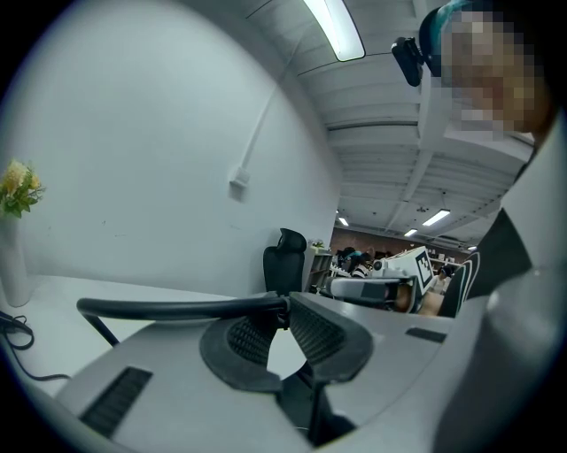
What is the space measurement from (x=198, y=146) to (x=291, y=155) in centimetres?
74.2

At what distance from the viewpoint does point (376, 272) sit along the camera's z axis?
20.4cm

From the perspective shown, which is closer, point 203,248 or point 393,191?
point 203,248

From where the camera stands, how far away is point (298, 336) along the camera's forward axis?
93 mm

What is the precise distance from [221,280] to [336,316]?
0.804 m

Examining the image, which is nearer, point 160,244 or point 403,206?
point 160,244

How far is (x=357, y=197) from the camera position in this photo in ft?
10.232

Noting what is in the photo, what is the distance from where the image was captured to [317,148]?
1381 millimetres

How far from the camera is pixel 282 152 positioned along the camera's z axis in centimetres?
93.8

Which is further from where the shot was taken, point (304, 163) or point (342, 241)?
point (342, 241)

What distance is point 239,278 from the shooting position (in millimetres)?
819

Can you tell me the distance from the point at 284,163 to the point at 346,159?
1.645 meters

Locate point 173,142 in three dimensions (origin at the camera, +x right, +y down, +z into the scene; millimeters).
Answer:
(-455, -347, 403)

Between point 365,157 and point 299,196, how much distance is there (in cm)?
156.0

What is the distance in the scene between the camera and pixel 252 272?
35.84 inches

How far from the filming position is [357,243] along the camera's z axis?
4220 mm

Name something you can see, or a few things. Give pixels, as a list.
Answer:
- cord (32, 340)

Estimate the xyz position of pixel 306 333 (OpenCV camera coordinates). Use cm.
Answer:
(1.7, 7.8, 8.1)
